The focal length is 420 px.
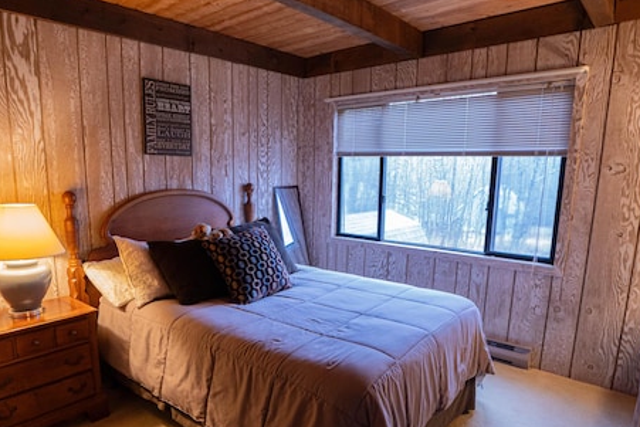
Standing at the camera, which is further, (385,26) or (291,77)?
(291,77)

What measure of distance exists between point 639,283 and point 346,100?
97.5 inches

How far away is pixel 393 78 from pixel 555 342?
2330mm

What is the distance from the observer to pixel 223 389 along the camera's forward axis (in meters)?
1.86

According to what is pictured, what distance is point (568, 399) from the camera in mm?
2763

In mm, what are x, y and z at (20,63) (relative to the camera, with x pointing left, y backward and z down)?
(1694, -2255, -850)

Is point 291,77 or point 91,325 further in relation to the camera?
point 291,77

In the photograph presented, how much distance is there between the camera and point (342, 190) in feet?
13.4

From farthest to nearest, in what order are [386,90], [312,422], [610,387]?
[386,90], [610,387], [312,422]

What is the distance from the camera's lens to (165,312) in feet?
7.26

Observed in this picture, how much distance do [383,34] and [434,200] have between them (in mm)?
1342

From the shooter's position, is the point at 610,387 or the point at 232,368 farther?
the point at 610,387

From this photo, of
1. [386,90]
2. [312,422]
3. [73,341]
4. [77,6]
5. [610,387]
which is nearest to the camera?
[312,422]

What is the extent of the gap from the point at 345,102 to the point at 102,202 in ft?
7.41

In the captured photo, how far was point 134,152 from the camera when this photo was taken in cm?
284

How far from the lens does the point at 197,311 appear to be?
221 centimetres

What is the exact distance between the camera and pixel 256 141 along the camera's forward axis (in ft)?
12.3

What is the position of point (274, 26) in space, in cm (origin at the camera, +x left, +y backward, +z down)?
(36, -322, -138)

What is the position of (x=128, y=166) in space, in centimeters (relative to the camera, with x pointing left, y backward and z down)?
(134, -281, -32)

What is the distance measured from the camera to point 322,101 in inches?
160

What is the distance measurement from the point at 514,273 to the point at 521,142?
0.92 m

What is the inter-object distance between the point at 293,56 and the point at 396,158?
53.2 inches

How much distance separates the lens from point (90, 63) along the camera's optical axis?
2.57 meters
